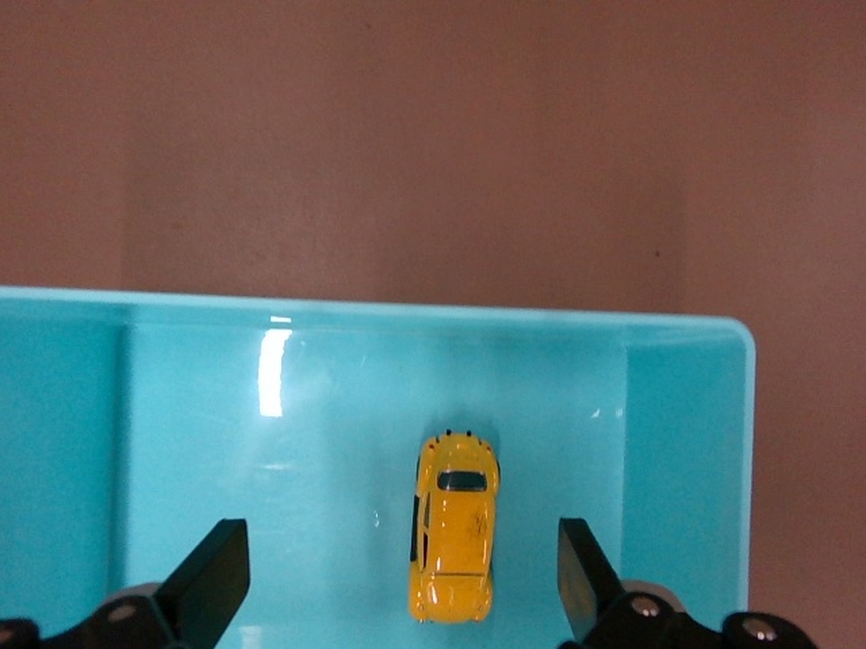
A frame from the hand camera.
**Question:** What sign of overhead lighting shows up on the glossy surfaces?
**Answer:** Bright white reflections

**Question:** What lateral offset separates the car seen at [455, 523] from the gripper's fingertips? Use centimeters. Digits only. Use signs: + is right.
**Answer:** 1.9

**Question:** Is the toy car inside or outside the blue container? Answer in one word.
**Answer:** Inside

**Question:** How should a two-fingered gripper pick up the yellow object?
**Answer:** Grip it gently by its long sides

**Question:** you need to point at the bin seen at [190, 406] - up or down in your camera picture?
**Answer:** up

